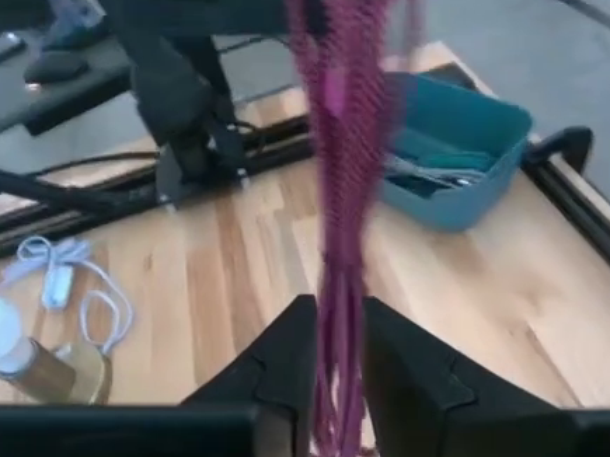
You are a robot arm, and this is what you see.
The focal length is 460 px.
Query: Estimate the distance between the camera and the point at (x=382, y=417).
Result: Depth: 8.5 cm.
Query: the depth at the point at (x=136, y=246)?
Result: Depth: 57.1 cm.
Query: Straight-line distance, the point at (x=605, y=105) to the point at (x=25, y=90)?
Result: Around 203.2 cm.
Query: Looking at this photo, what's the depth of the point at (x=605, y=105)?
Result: Close to 186.1 cm.
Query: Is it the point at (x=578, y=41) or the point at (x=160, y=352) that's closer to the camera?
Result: Closer: the point at (x=160, y=352)
